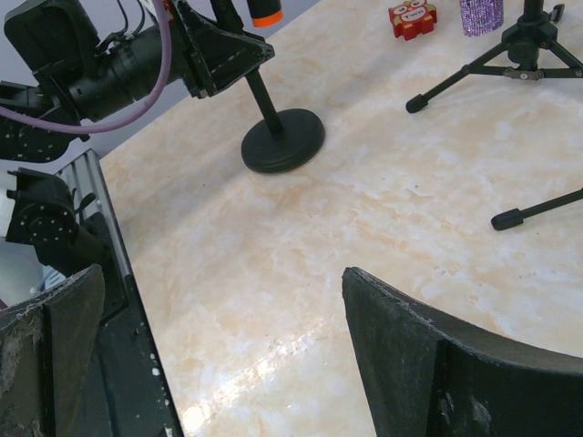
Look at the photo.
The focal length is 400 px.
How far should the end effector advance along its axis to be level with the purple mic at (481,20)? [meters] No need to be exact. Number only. 0.33
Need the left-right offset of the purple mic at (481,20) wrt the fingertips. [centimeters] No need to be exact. 26 to the right
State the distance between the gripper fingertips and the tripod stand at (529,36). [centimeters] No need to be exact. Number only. 39
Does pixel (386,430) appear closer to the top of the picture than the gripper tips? no
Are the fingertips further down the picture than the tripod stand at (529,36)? yes
